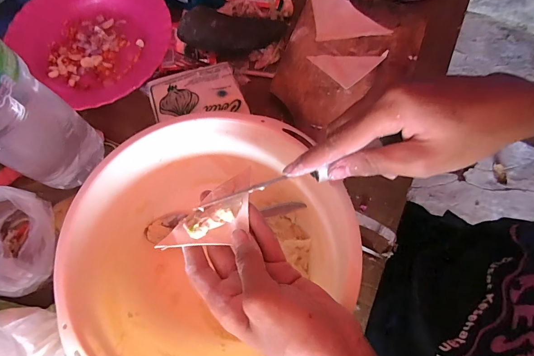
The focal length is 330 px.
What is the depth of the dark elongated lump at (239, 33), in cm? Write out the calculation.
Edges: (180, 18), (283, 37)
Real size: about 13.8 cm
Apparent size = sqrt((283 - 180)^2 + (37 - 18)^2) = 105 px
Distance from the camera = focal length * real size / apparent size = 330 * 13.8 / 105 = 43.4 cm
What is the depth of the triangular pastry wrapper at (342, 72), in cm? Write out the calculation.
Edges: (306, 57), (388, 51)
Real size: about 10.6 cm
Apparent size = sqrt((388 - 306)^2 + (57 - 51)^2) = 82 px
Distance from the camera = focal length * real size / apparent size = 330 * 10.6 / 82 = 42.7 cm
